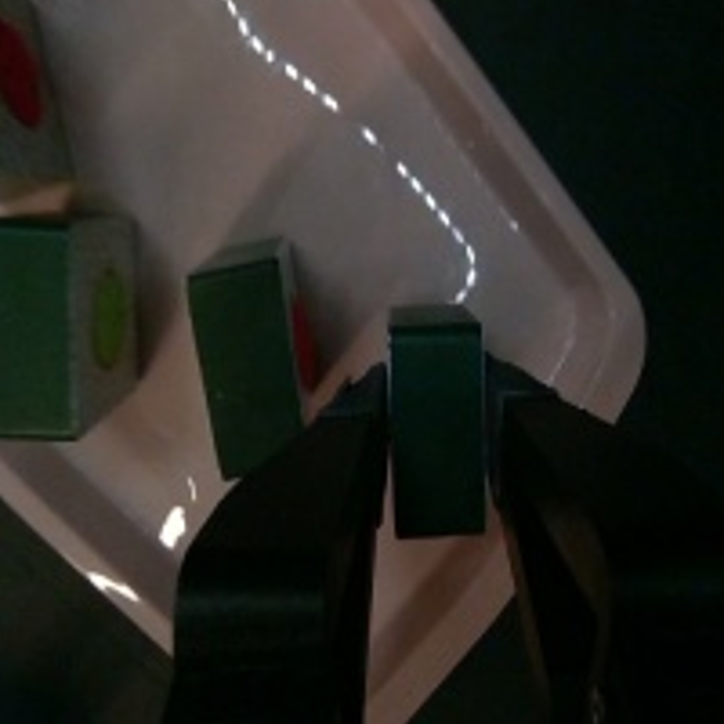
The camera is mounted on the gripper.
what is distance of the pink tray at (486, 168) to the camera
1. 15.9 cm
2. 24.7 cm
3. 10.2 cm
1
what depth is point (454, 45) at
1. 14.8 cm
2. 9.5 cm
1
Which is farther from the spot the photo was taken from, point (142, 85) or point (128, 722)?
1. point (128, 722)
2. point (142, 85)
1
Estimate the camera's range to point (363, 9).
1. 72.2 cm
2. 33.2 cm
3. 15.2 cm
3
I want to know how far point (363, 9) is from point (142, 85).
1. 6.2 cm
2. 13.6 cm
1
